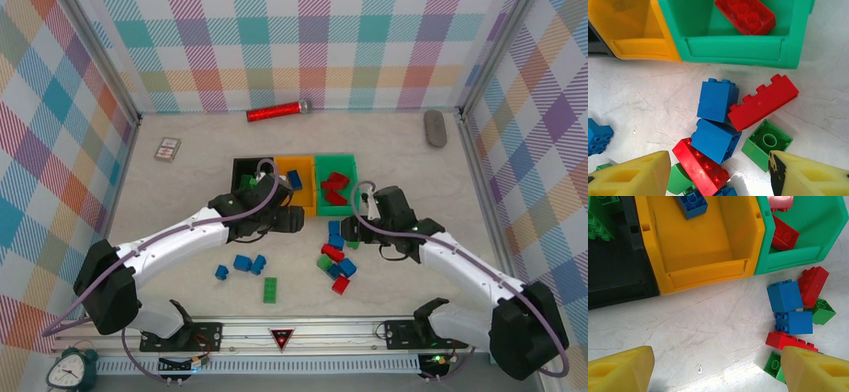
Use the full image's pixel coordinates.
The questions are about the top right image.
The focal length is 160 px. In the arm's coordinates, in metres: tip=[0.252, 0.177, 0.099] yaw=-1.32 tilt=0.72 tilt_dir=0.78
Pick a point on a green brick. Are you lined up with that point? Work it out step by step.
Green brick: pixel (767, 143)
Going straight down, the gripper lands at: (746, 145)
Gap right in the image: about 0.017 m
Gap up in the image: about 0.001 m
Image right, in the arm's axes = (cos(yaw), sin(yaw)) = (cos(-1.32), sin(-1.32)) = (0.248, -0.969)
Image up, in the arm's axes = (-sin(yaw), cos(yaw)) = (0.969, 0.248)
Move = gap right * image right + gap up * image up = 0.017 * (0.248, -0.969) + 0.001 * (0.969, 0.248) = (0.005, -0.016) m
Goal = tip + move = (0.252, 0.177) + (0.005, -0.016) = (0.257, 0.161) m
Distance to move = sqrt(0.005^2 + (-0.016)^2) = 0.017 m
Lined up (within 0.02 m)? 0.017 < 0.02, so yes
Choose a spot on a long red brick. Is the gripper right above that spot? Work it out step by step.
Long red brick: pixel (763, 102)
Going straight down, the gripper lands at: (746, 145)
Gap right in the image: about 0.018 m
Gap up in the image: about 0.038 m
Image right, in the arm's axes = (cos(yaw), sin(yaw)) = (cos(-1.32), sin(-1.32)) = (0.248, -0.969)
Image up, in the arm's axes = (-sin(yaw), cos(yaw)) = (0.969, 0.248)
Move = gap right * image right + gap up * image up = 0.018 * (0.248, -0.969) + 0.038 * (0.969, 0.248) = (0.041, -0.008) m
Goal = tip + move = (0.252, 0.177) + (0.041, -0.008) = (0.293, 0.169) m
Distance to move = sqrt(0.041^2 + (-0.008)^2) = 0.042 m
Lined up (within 0.02 m)? 0.042 >= 0.02, so no
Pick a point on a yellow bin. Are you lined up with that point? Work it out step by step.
Yellow bin: pixel (633, 28)
Going straight down, the gripper lands at: (746, 145)
Gap right in the image: about -0.167 m
Gap up in the image: about 0.162 m
Image right, in the arm's axes = (cos(yaw), sin(yaw)) = (cos(-1.32), sin(-1.32)) = (0.248, -0.969)
Image up, in the arm's axes = (-sin(yaw), cos(yaw)) = (0.969, 0.248)
Move = gap right * image right + gap up * image up = -0.167 * (0.248, -0.969) + 0.162 * (0.969, 0.248) = (0.116, 0.202) m
Goal = tip + move = (0.252, 0.177) + (0.116, 0.202) = (0.368, 0.379) m
Distance to move = sqrt(0.116^2 + 0.202^2) = 0.233 m
Lined up (within 0.02 m)? 0.233 >= 0.02, so no
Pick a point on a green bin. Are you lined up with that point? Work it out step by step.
Green bin: pixel (743, 45)
Going straight down, the gripper lands at: (746, 145)
Gap right in the image: about 0.005 m
Gap up in the image: about 0.088 m
Image right, in the arm's axes = (cos(yaw), sin(yaw)) = (cos(-1.32), sin(-1.32)) = (0.248, -0.969)
Image up, in the arm's axes = (-sin(yaw), cos(yaw)) = (0.969, 0.248)
Move = gap right * image right + gap up * image up = 0.005 * (0.248, -0.969) + 0.088 * (0.969, 0.248) = (0.087, 0.017) m
Goal = tip + move = (0.252, 0.177) + (0.087, 0.017) = (0.339, 0.194) m
Distance to move = sqrt(0.087^2 + 0.017^2) = 0.089 m
Lined up (within 0.02 m)? 0.089 >= 0.02, so no
